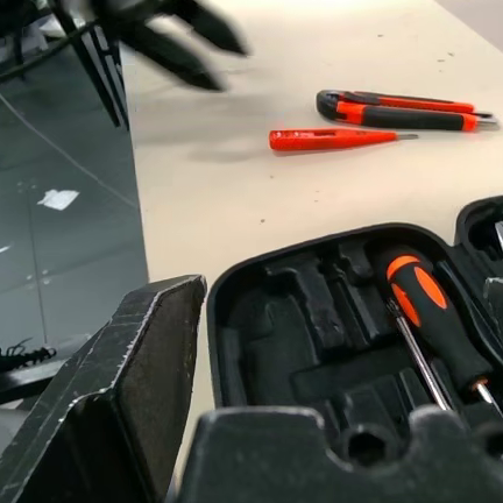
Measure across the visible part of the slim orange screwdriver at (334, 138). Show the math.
Real size ≈ 11.9 cm
Edge pixels: (269, 141), (417, 135)
Size in pixels = sqrt((417 - 269)^2 + (141 - 135)^2) = 148 px
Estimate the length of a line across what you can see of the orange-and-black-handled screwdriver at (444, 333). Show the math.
Real size ≈ 2.0 cm
Edge pixels: (427, 344), (461, 324)
Size in pixels = sqrt((461 - 427)^2 + (344 - 324)^2) = 39 px
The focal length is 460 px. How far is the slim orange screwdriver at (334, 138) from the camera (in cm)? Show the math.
Depth = focal length * real size / size in pixels = 460 * 11.9 / 148 = 37.0 cm
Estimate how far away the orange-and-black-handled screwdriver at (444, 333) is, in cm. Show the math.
Depth = focal length * real size / size in pixels = 460 * 2.0 / 39 = 23.6 cm
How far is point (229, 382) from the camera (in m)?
0.21
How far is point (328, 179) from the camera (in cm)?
34.1
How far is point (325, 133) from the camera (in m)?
0.36
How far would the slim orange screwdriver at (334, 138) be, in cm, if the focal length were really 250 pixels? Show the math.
Depth = focal length * real size / size in pixels = 250 * 11.9 / 148 = 20.1 cm
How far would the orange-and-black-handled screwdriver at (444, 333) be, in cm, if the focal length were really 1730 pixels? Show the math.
Depth = focal length * real size / size in pixels = 1730 * 2.0 / 39 = 88.7 cm
